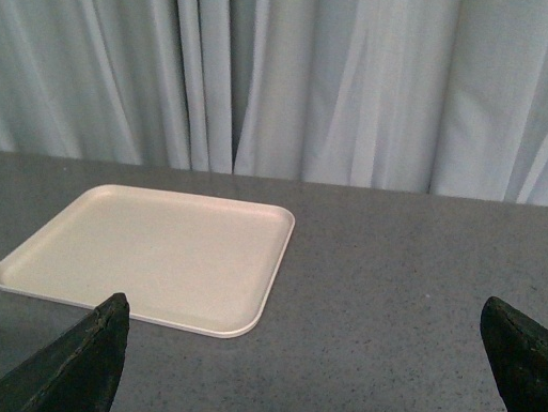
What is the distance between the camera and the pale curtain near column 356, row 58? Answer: About 52.2 cm
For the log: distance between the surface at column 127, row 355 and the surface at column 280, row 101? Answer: About 39.7 cm
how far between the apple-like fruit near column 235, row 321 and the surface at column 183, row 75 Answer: Not found
